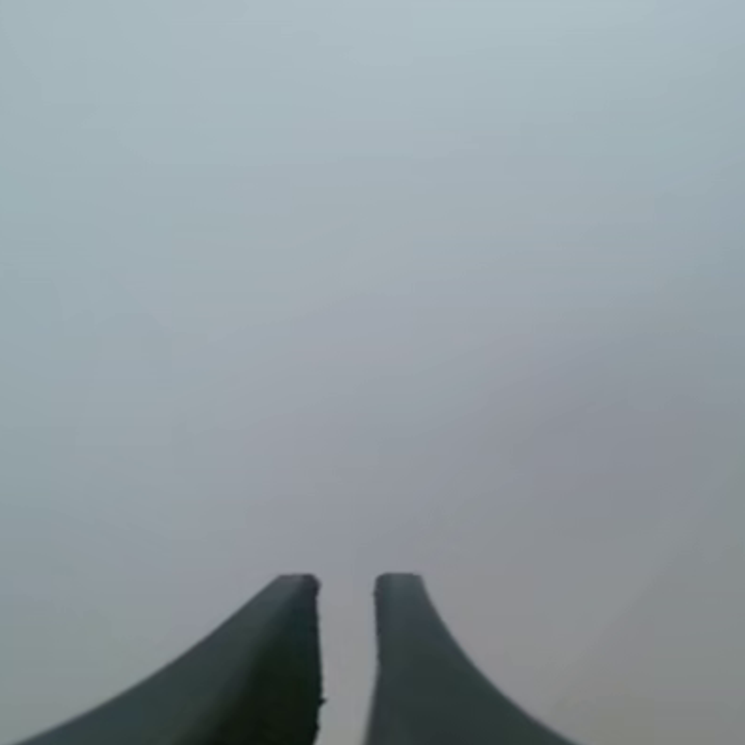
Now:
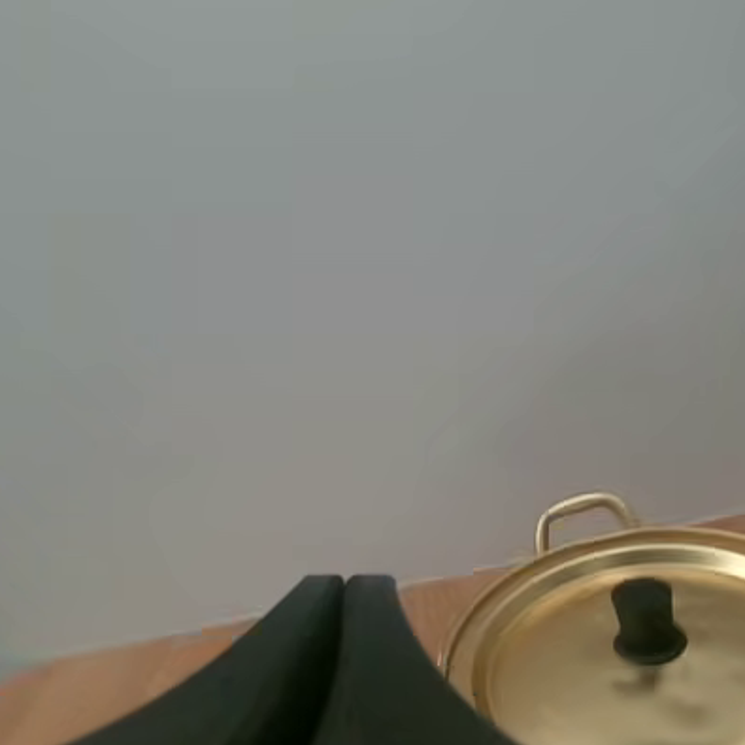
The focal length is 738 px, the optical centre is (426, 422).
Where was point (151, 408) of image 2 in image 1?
out of view
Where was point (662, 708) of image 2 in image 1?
out of view
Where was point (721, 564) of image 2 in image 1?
out of view
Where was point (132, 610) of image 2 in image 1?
out of view
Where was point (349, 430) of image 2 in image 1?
out of view
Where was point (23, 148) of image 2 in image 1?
out of view
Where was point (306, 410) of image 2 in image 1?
out of view
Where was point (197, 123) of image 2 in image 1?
[104, 687]
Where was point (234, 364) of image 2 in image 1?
out of view
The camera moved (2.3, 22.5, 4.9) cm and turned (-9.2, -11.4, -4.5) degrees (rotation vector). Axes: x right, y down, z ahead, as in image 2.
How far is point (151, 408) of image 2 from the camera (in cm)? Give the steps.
In image 1: out of view, so can't triangulate
Depth ≈ 45.3 cm
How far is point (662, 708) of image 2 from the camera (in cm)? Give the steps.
In image 1: out of view, so can't triangulate
Depth ≈ 25.8 cm
